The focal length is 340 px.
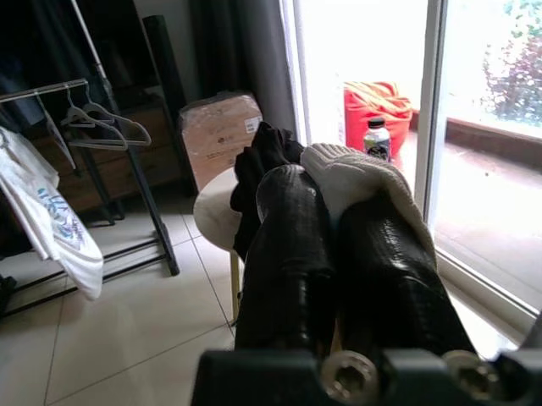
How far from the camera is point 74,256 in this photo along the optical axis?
1112mm

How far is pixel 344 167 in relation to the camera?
0.07 metres

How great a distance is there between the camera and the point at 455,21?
2.664 ft

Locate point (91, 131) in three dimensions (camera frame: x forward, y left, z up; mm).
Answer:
(1070, 564, 214)

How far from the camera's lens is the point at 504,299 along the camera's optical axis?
36.30 inches

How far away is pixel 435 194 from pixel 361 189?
3.605 feet

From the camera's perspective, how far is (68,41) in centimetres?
102.7

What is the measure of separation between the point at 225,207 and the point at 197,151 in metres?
0.76

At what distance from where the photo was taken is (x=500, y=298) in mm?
929

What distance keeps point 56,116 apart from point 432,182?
3.827 ft

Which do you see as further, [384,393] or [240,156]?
[240,156]

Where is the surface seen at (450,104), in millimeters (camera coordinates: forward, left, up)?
(938, -494, 263)

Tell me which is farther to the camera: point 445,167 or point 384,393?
point 445,167

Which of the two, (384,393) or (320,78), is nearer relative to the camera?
(384,393)

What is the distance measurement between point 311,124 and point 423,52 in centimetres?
67.8

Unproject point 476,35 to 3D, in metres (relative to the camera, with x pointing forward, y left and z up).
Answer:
(0.794, -0.477, 0.382)

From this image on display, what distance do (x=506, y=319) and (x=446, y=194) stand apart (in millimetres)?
378

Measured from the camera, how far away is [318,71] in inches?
52.07

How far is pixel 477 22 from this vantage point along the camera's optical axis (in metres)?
0.78

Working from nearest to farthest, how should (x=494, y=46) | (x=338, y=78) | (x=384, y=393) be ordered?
(x=384, y=393), (x=494, y=46), (x=338, y=78)

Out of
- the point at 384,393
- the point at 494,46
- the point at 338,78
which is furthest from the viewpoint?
the point at 338,78

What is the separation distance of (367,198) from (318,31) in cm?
132.3

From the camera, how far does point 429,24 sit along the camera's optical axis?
2.702 feet
